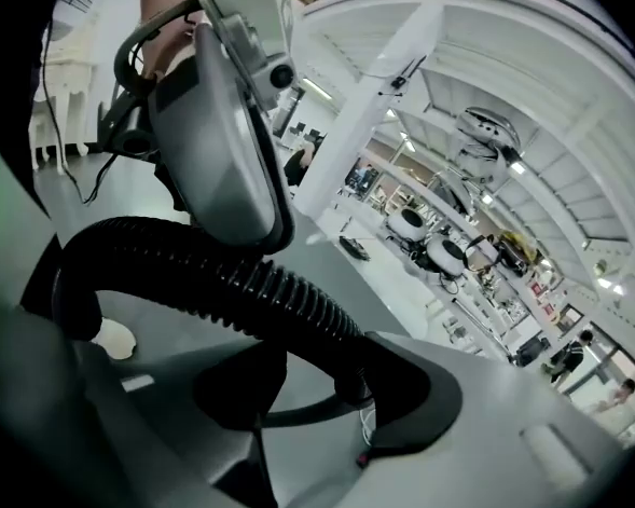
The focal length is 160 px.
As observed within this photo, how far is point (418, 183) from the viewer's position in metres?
0.863

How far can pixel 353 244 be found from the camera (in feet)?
5.340

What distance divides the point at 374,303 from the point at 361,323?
8.79 inches

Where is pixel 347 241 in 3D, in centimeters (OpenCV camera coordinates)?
(30.6, -13.1, 162.9)

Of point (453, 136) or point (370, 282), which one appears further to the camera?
point (370, 282)

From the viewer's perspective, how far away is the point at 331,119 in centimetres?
549.0

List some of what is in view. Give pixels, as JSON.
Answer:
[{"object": "vacuum hose", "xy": [228, 268]}]

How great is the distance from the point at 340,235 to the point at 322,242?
0.493 m

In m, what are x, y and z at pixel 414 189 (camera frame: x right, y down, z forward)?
(0.605, -0.405, 0.884)

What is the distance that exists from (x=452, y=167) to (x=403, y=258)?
3.416ft

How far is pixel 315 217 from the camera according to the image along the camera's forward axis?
153.2cm

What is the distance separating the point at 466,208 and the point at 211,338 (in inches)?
63.50

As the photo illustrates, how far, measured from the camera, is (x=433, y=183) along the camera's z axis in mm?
978

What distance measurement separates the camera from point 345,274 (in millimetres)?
1104

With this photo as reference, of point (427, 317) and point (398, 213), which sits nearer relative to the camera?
point (398, 213)

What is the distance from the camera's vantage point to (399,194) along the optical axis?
18.041ft

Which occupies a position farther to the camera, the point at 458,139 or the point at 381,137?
the point at 381,137

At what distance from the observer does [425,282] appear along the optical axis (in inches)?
34.52
